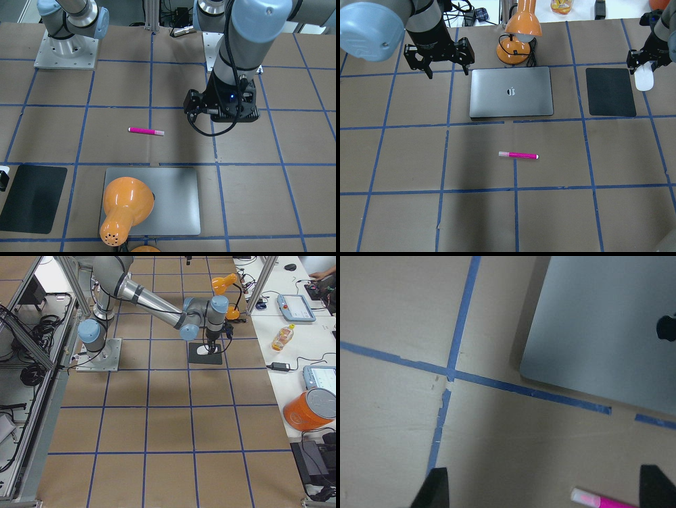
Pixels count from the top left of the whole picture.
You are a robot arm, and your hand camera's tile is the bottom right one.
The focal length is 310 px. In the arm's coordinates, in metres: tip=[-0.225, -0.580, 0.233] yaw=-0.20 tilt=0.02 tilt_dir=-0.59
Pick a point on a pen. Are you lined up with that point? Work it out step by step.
Pen: at (607, 504)
Going straight down, the gripper lands at: (524, 384)
Offset right in the image ≈ 0.105 m
Offset up in the image ≈ -0.162 m
Image right, in the arm's axes = (cos(yaw), sin(yaw)) = (cos(-0.20), sin(-0.20)) = (0.980, -0.199)
Image up, in the arm's axes = (-sin(yaw), cos(yaw)) = (0.199, 0.980)
Move = offset right · image right + offset up · image up = 0.105 · (0.980, -0.199) + (-0.162) · (0.199, 0.980) = (0.071, -0.180) m
Goal = tip + move = (-0.225, -0.580) + (0.071, -0.180) = (-0.154, -0.760) m
Length of the move = √(0.071² + (-0.180)²) = 0.193 m
Lined up (within 0.02 m)? 0.193 ≥ 0.02, so no
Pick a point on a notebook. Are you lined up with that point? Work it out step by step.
Notebook: at (637, 312)
Going straight down, the gripper lands at: (524, 384)
Offset right in the image ≈ 0.132 m
Offset up in the image ≈ 0.086 m
Image right, in the arm's axes = (cos(yaw), sin(yaw)) = (cos(-0.20), sin(-0.20)) = (0.980, -0.199)
Image up, in the arm's axes = (-sin(yaw), cos(yaw)) = (0.199, 0.980)
Move = offset right · image right + offset up · image up = 0.132 · (0.980, -0.199) + 0.086 · (0.199, 0.980) = (0.146, 0.058) m
Goal = tip + move = (-0.225, -0.580) + (0.146, 0.058) = (-0.079, -0.522) m
Length of the move = √(0.146² + 0.058²) = 0.157 m
Lined up (within 0.02 m)? 0.157 ≥ 0.02, so no
